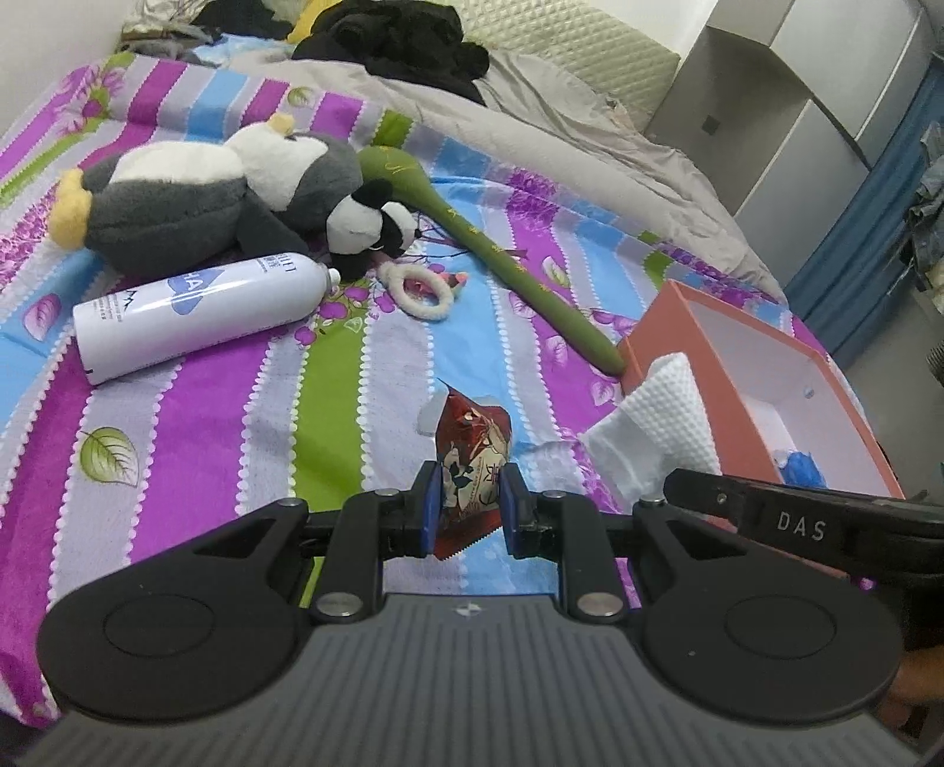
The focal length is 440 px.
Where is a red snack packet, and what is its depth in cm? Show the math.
Pixel: (473, 435)
Opposite edges: (459, 550), (477, 404)
Span in pixels = sqrt((477 - 459)^2 + (550 - 404)^2) = 147 px
Physical span: about 5.5 cm
Depth = focal length * physical span / span in pixels = 440 * 5.5 / 147 = 16.5 cm
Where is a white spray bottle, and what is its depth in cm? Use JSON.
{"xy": [133, 328], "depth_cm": 23.8}
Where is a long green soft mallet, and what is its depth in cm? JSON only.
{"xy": [388, 163], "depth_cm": 53.7}
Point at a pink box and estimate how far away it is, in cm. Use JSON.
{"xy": [772, 392], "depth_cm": 56.9}
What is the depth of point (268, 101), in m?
0.519
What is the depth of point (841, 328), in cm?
179.1
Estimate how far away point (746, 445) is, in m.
0.288
